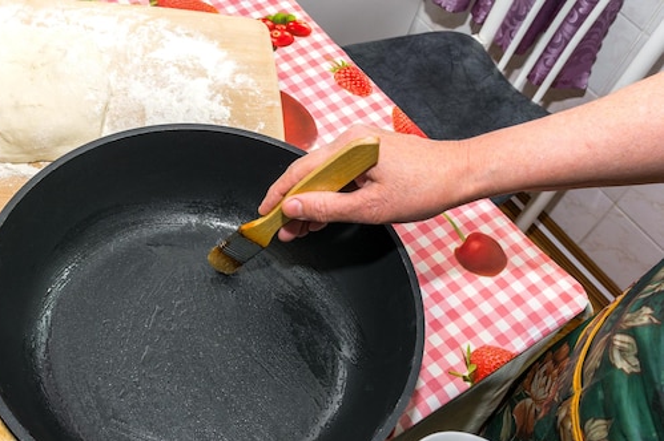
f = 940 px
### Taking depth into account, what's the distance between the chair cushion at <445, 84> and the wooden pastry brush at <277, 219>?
approximately 57 cm

